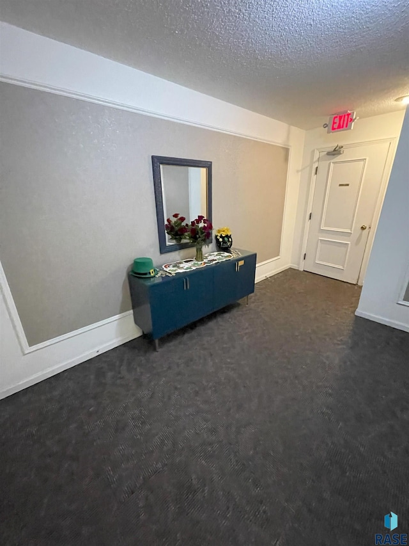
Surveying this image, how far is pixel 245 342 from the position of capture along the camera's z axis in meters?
2.33

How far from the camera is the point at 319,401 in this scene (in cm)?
168

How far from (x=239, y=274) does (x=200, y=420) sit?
1615 mm

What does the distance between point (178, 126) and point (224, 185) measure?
33.3 inches

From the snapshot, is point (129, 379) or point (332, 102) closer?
point (129, 379)

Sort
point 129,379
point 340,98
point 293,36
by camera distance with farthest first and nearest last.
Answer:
point 340,98, point 129,379, point 293,36

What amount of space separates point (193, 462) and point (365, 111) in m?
4.07

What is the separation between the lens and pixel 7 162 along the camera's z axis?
4.82 ft

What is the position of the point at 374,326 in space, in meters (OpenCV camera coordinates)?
(1.91, 0.61, 2.55)

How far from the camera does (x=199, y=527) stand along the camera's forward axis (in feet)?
3.47

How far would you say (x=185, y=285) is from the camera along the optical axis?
2209mm

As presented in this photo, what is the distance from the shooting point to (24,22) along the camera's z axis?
51.9 inches

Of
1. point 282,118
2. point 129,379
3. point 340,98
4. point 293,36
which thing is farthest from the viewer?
point 282,118

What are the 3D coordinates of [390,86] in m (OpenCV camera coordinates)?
(1.75, -1.75, 2.12)

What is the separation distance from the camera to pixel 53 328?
1878 mm

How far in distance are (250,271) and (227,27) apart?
2.13 metres

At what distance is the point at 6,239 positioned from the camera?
155 cm

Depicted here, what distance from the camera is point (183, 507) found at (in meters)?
1.13

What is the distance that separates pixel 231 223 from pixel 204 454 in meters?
2.45

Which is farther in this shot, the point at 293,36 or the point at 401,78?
the point at 401,78

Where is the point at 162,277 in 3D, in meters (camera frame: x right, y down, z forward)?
(-0.40, 0.04, 2.12)

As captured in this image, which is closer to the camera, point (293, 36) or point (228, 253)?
point (293, 36)

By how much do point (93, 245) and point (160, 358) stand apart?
3.87ft
